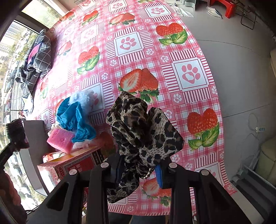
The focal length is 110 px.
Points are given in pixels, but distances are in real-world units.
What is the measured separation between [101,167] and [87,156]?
12.0 cm

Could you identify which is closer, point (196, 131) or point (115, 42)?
point (196, 131)

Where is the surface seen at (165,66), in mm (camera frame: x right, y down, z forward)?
(60, -116, 215)

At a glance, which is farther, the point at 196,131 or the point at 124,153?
the point at 196,131

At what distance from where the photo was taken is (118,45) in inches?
9.25

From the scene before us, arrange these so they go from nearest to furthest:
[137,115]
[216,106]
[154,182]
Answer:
[137,115] → [216,106] → [154,182]

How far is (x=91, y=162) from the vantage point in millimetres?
175

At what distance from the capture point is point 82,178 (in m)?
0.06

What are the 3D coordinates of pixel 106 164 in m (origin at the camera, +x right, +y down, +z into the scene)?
(-0.027, 0.038, 0.078)

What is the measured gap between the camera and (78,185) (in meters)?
0.06

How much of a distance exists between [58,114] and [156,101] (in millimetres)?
235

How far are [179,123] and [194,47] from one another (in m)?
0.19

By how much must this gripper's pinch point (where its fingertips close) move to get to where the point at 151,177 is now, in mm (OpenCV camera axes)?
(29, 104, 93)

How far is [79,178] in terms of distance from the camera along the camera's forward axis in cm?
6.2

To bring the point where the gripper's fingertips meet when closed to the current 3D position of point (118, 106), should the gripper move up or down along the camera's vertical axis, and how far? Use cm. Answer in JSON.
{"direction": "up", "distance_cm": 4.7}

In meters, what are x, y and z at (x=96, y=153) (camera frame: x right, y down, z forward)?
(-0.088, 0.074, 0.200)

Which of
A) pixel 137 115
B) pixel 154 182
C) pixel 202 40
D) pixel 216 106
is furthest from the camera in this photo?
pixel 202 40

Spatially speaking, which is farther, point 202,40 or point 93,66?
point 202,40

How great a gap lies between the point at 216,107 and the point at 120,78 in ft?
0.75

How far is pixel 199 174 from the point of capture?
0.199 ft

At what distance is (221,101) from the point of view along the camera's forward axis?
0.69 metres

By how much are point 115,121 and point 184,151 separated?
0.610 feet

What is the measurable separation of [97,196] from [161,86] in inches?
8.60

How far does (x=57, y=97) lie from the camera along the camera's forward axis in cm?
27.4

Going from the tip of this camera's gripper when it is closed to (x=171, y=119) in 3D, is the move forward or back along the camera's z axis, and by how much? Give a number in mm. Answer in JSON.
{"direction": "forward", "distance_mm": 86}

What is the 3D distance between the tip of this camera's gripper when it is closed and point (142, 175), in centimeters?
3.8

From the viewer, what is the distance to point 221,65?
0.68m
